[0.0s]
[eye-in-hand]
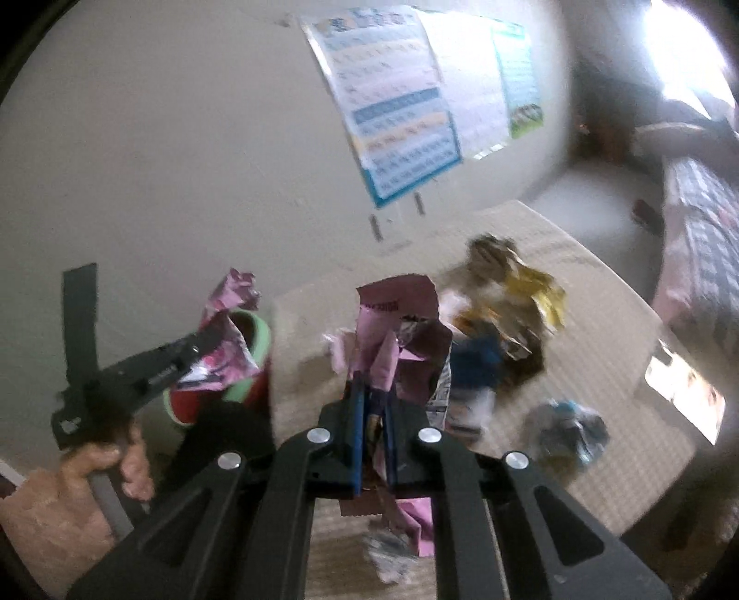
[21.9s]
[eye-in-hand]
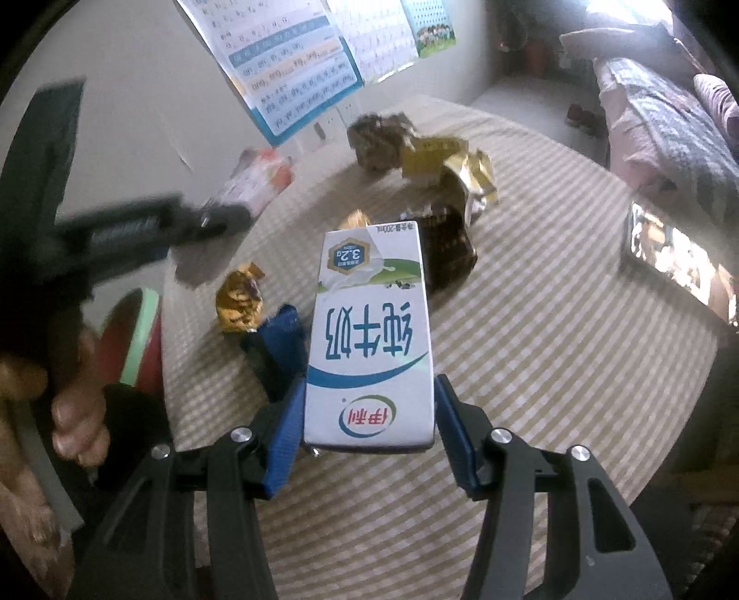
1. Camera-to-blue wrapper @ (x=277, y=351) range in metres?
0.187 m
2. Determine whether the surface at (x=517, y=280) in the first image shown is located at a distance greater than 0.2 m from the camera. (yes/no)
yes
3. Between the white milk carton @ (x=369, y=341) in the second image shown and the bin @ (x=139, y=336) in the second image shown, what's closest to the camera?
the white milk carton
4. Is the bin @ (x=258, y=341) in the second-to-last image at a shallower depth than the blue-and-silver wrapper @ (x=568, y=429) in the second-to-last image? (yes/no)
no
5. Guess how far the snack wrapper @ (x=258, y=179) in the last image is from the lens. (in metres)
0.161 m
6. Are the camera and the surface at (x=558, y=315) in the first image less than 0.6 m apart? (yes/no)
yes
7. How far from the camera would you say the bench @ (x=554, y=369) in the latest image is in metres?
0.151 m
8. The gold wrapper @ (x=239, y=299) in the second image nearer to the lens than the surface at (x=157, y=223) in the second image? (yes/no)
no
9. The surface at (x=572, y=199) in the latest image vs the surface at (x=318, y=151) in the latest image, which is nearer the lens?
the surface at (x=572, y=199) in the latest image
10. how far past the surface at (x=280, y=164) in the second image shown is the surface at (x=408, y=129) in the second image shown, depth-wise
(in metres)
0.071 m
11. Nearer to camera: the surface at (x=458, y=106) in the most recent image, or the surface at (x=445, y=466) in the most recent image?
the surface at (x=445, y=466) in the most recent image
